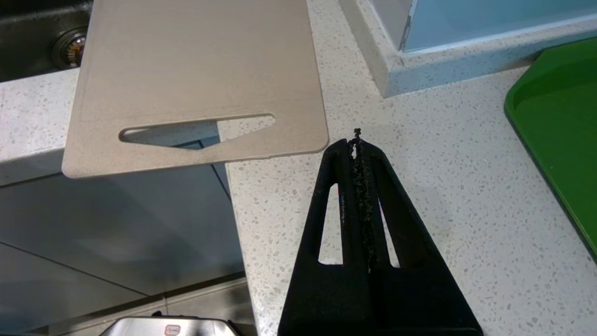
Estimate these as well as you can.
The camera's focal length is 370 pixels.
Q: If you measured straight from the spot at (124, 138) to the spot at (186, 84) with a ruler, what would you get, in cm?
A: The distance is about 8.4 centimeters.
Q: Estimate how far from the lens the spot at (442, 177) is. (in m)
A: Roughly 0.342 meters from the viewpoint.
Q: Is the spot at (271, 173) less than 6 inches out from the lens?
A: no
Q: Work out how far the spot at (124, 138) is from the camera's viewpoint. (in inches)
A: It's about 15.1 inches away.
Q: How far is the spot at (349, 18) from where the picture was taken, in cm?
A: I'd say 42.3 centimeters.
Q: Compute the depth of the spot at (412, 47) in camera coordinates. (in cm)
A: It's 35.6 centimeters away.
